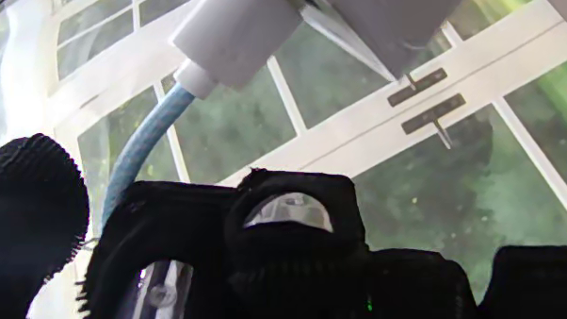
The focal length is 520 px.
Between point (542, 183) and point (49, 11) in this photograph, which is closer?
point (542, 183)

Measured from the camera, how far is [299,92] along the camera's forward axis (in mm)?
626

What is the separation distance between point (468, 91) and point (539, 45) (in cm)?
8.5

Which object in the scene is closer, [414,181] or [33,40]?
[414,181]

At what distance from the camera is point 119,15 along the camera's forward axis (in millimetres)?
731

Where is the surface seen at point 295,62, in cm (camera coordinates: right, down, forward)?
(1.6, -12.3, 64.5)

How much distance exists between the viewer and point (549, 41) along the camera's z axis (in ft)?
1.70

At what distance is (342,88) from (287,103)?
6.9 centimetres

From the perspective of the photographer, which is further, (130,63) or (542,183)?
(130,63)

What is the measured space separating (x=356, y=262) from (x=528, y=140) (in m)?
0.47

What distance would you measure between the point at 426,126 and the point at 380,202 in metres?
0.10

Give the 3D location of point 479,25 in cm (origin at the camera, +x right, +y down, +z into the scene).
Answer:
(22.2, -15.2, 56.5)

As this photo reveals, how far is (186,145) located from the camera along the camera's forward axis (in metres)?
0.67

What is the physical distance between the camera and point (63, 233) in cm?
10.5

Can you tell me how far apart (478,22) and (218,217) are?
54.3 centimetres

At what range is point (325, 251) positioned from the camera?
92 millimetres

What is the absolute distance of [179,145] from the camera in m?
0.67

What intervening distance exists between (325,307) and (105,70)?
26.45 inches

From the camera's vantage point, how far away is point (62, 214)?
10.5 centimetres

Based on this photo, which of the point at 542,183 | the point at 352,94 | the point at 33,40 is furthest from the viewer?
the point at 33,40

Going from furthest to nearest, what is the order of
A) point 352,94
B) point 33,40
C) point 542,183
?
point 33,40
point 352,94
point 542,183

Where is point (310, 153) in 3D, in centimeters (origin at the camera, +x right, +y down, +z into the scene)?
(3.1, -0.8, 59.2)

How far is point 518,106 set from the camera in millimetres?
517
